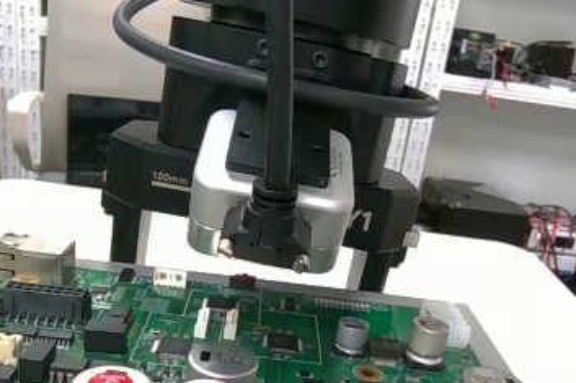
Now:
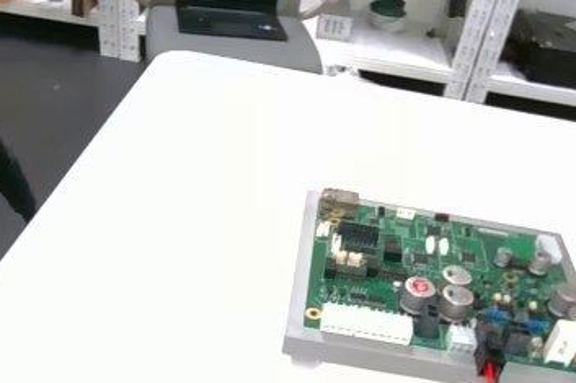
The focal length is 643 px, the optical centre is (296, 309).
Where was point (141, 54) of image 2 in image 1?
hidden
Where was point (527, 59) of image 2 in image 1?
[440, 219]
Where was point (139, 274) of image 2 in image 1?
out of view
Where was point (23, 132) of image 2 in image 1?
out of view
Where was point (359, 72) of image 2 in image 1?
hidden
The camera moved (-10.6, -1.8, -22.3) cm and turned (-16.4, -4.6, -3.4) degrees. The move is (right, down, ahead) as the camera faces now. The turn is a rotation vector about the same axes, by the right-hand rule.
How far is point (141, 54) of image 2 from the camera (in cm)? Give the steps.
In image 1: hidden, so can't triangulate
Depth ≈ 245.2 cm
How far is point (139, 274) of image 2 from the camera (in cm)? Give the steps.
In image 1: out of view, so can't triangulate
Depth ≈ 60.6 cm
